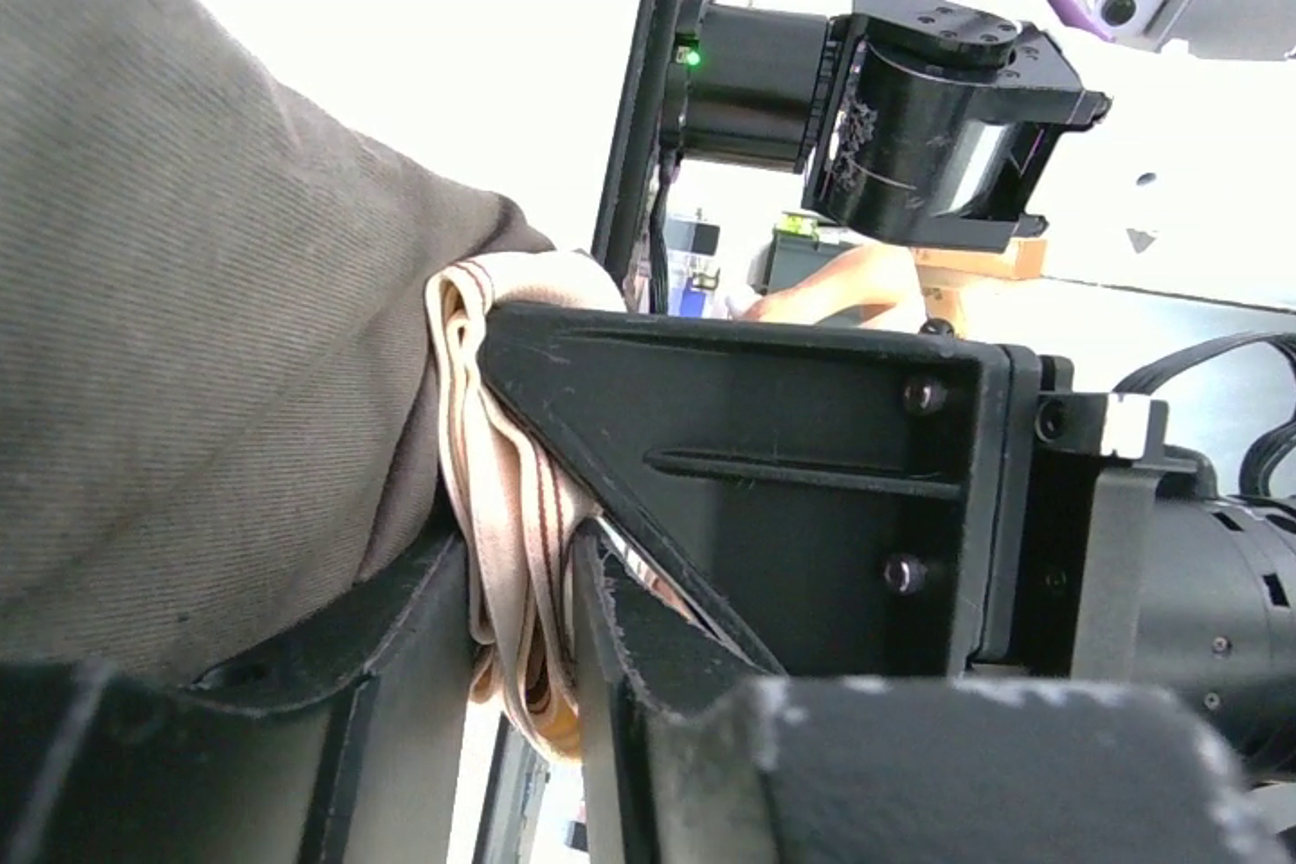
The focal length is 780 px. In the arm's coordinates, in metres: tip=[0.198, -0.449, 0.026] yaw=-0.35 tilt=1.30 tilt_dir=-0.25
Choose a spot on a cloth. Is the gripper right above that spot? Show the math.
Cloth: pixel (521, 504)
Where the gripper would land: (519, 530)
Offset right in the picture: about -0.007 m
Offset up in the picture: about 0.017 m
Picture right, in the arm's axes = (cos(yaw), sin(yaw)) = (cos(-0.35), sin(-0.35)) = (0.939, -0.343)
Picture up, in the arm's axes = (-sin(yaw), cos(yaw)) = (0.343, 0.939)
Move = offset right * picture right + offset up * picture up = -0.007 * (0.939, -0.343) + 0.017 * (0.343, 0.939) = (-0.001, 0.018) m
New position = tip + move = (0.198, -0.449) + (-0.001, 0.018) = (0.197, -0.431) m
Distance to move = sqrt((-0.001)^2 + 0.018^2) = 0.018 m
Lined up (within 0.02 m)? 0.018 < 0.02, so yes
